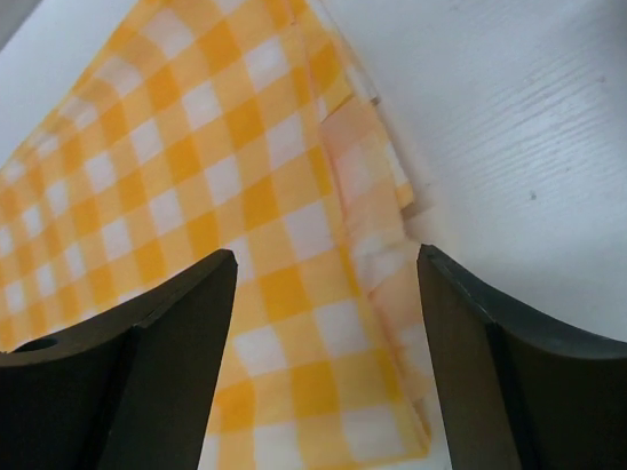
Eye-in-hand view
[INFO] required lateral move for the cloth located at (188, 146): left
